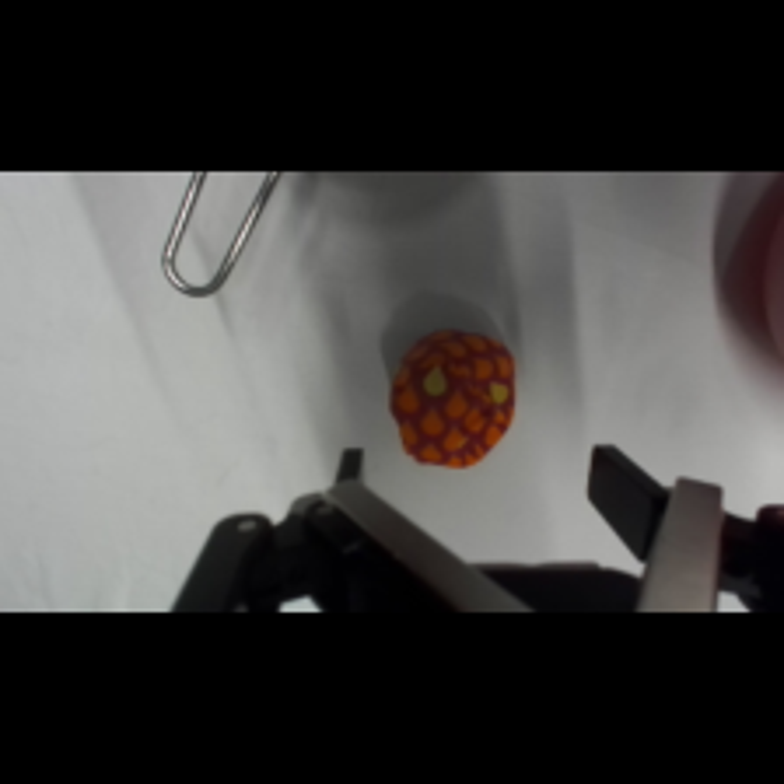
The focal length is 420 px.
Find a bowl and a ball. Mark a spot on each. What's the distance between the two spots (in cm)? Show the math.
Bowl: pixel (761, 264), depth: about 21.9 cm
Ball: pixel (453, 400), depth: about 19.2 cm
Difference across the image: about 17.8 cm
Depth difference = 21.9 - 19.2 = 2.7 cm
Total distance = sqrt(difference across the image^2 + depth difference^2) = sqrt(17.8^2 + 2.7^2) = 18.0 cm
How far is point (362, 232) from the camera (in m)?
0.221
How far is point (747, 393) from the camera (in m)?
0.241
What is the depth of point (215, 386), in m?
0.249
